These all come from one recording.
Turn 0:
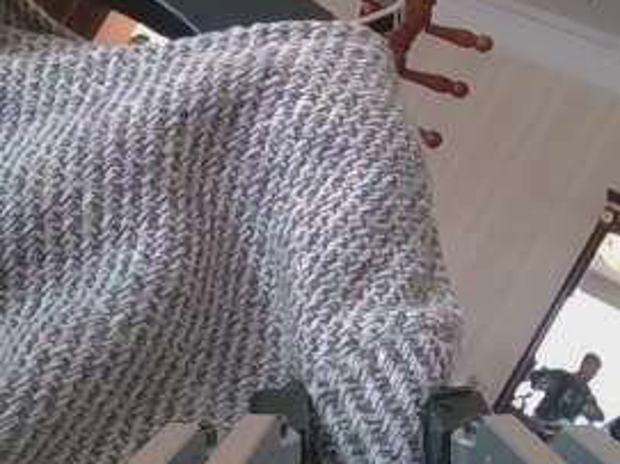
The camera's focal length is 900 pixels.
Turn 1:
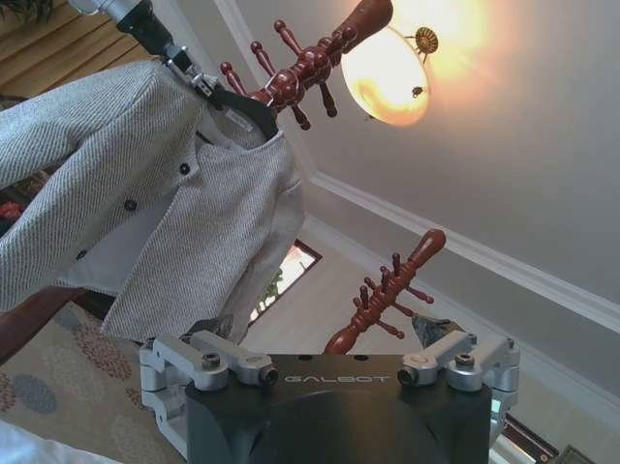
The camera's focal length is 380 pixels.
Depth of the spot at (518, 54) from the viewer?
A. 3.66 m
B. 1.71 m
B
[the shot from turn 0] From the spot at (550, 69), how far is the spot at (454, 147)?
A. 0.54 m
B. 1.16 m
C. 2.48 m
A
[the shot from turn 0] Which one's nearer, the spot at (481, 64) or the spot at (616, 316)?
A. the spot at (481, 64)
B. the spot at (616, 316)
B
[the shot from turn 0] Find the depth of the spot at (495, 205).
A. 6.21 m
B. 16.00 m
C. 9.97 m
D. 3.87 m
D
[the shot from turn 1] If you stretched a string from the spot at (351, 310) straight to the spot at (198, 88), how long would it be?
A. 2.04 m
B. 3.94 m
B
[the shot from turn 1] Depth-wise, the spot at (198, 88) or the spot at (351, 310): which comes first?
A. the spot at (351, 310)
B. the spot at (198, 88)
B
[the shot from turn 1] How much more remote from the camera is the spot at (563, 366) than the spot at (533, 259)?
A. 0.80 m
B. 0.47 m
B
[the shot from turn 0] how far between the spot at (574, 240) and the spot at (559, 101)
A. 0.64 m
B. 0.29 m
A
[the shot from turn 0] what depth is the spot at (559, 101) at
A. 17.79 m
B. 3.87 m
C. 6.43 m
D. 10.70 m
B
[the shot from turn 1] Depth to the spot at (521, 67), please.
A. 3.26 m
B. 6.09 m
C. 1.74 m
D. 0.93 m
C
